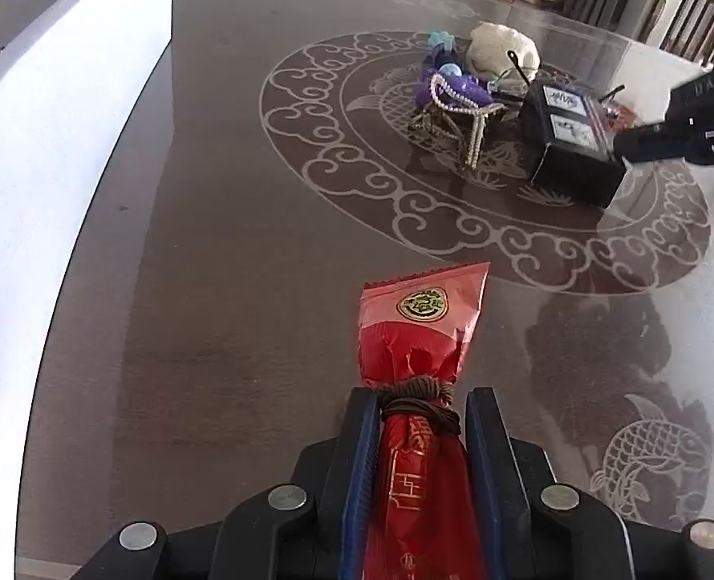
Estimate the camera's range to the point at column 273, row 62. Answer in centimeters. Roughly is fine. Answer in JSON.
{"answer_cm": 36}

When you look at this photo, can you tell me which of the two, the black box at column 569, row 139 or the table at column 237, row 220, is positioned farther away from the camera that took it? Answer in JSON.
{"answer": "black box"}

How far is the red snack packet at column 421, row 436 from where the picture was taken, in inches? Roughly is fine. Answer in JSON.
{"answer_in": 4}

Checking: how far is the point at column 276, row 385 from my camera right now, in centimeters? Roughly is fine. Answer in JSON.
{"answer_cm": 19}

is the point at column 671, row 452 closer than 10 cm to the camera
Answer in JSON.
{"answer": false}

